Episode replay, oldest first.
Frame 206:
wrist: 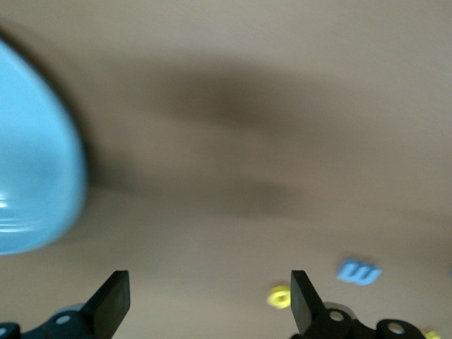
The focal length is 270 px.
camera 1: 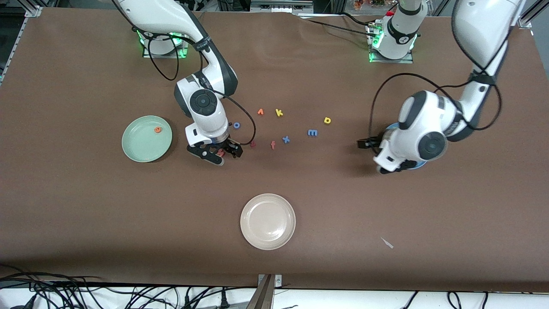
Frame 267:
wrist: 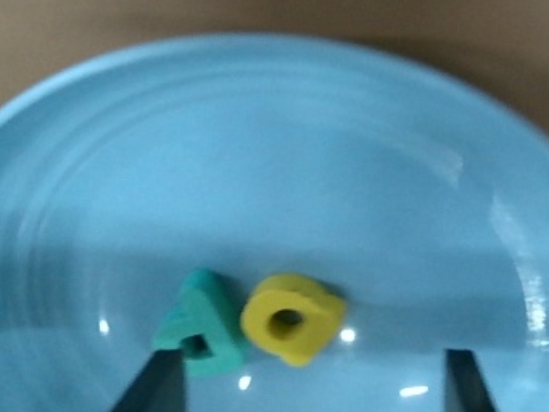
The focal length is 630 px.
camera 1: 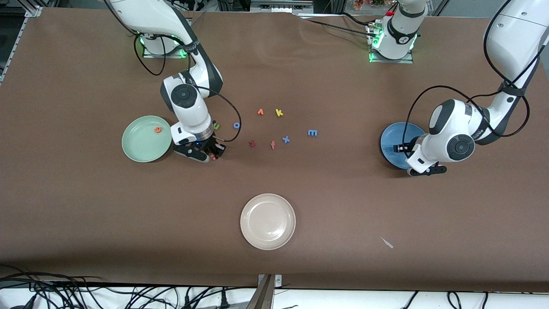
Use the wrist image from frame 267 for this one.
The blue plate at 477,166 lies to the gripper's right.
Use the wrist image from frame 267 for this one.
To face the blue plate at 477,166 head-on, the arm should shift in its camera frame up.
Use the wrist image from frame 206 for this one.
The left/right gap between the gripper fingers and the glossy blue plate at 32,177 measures 151 millimetres left.
